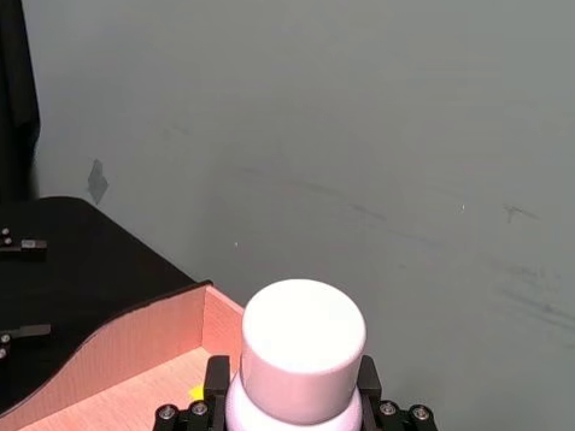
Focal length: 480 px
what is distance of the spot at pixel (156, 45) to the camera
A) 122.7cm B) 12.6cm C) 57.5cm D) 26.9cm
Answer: C) 57.5cm
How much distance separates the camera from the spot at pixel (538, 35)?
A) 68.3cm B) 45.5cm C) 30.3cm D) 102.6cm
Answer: C) 30.3cm
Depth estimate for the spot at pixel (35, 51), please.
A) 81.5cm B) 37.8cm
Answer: A) 81.5cm
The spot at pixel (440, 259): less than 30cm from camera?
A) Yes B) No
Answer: B) No
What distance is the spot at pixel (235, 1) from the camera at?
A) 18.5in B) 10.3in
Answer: A) 18.5in
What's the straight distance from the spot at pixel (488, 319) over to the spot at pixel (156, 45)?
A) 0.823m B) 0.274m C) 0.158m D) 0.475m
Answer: D) 0.475m
